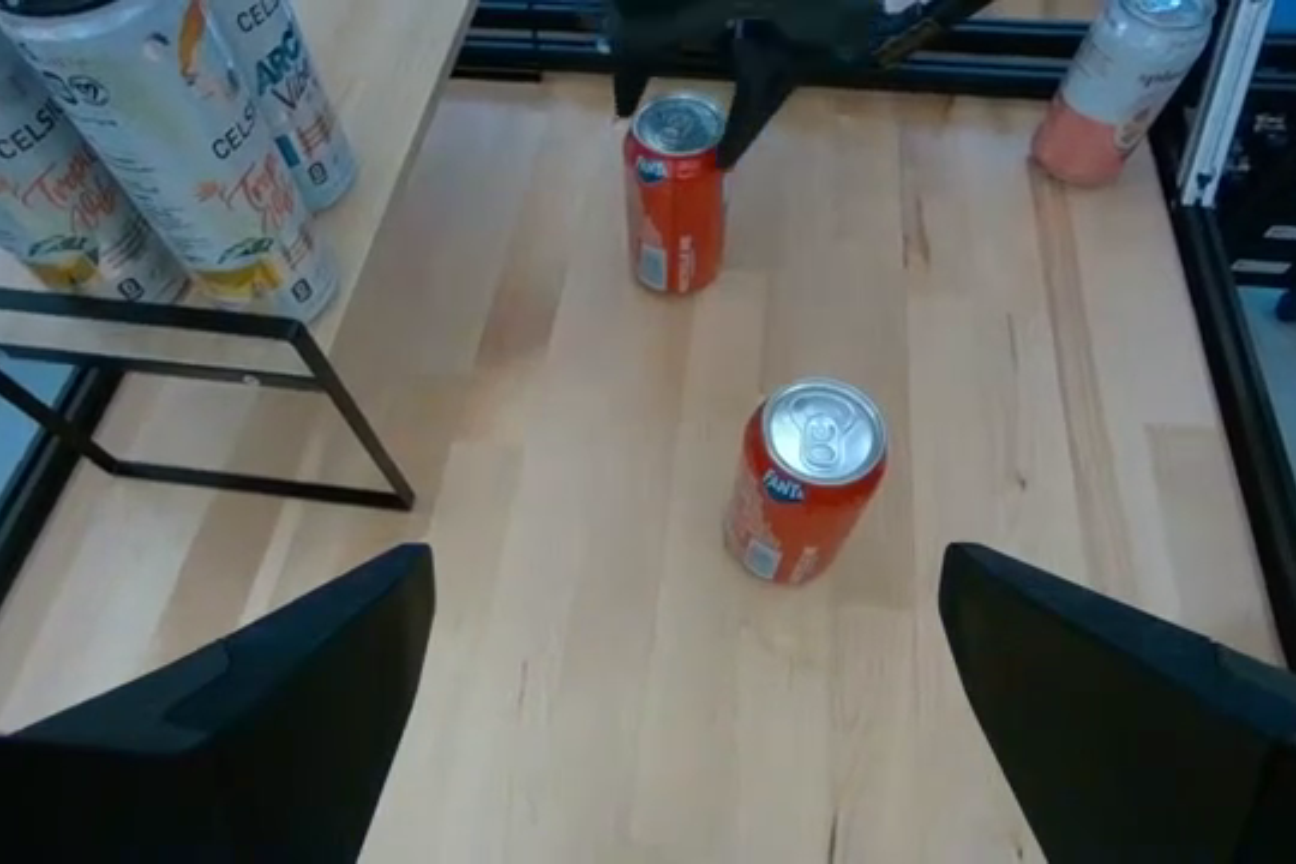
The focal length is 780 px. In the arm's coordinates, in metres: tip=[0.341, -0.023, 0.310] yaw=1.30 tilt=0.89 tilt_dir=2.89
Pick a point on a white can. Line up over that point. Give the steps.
White can: pixel (128, 56)
Where the gripper would land: (647, 814)
Offset right in the image ≈ -0.155 m
Offset up in the image ≈ 0.177 m
Image right, in the arm's axes = (cos(yaw), sin(yaw)) = (cos(1.30), sin(1.30)) = (0.267, 0.964)
Image up, in the arm's axes = (-sin(yaw), cos(yaw)) = (-0.964, 0.267)
Move = offset right × image right + offset up × image up = -0.155 × (0.267, 0.964) + 0.177 × (-0.964, 0.267) = (-0.212, -0.102) m
Goal = tip + move = (0.341, -0.023) + (-0.212, -0.102) = (0.129, -0.125) m
Distance to move = √((-0.212)² + (-0.102)²) = 0.235 m
Already lined up (within 0.02 m)? 0.235 ≥ 0.02, so no
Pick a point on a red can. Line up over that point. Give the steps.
Red can: pixel (678, 123)
Where the gripper would land: (647, 814)
Offset right in the image ≈ 0.024 m
Offset up in the image ≈ 0.349 m
Image right, in the arm's axes = (cos(yaw), sin(yaw)) = (cos(1.30), sin(1.30)) = (0.267, 0.964)
Image up, in the arm's axes = (-sin(yaw), cos(yaw)) = (-0.964, 0.267)
Move = offset right × image right + offset up × image up = 0.024 × (0.267, 0.964) + 0.349 × (-0.964, 0.267) = (-0.330, 0.116) m
Goal = tip + move = (0.341, -0.023) + (-0.330, 0.116) = (0.011, 0.093) m
Distance to move = √((-0.330)² + 0.116²) = 0.350 m
Already lined up (within 0.02 m)? 0.350 ≥ 0.02, so no
